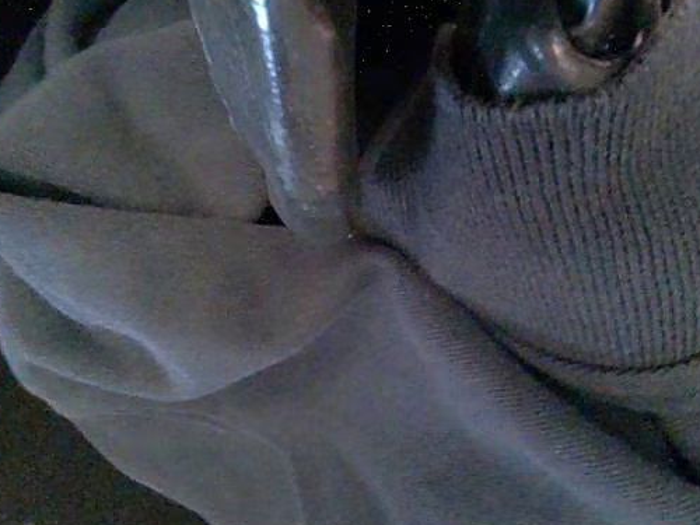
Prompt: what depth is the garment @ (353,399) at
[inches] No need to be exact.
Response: About 5 in.

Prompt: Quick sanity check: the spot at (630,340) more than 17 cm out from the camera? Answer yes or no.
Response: No.

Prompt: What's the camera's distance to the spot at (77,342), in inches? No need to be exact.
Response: About 4 in.

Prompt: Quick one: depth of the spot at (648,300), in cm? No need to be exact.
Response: About 6 cm.

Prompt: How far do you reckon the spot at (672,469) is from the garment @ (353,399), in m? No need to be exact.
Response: About 0.07 m.

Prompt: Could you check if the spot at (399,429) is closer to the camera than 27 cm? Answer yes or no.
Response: Yes.

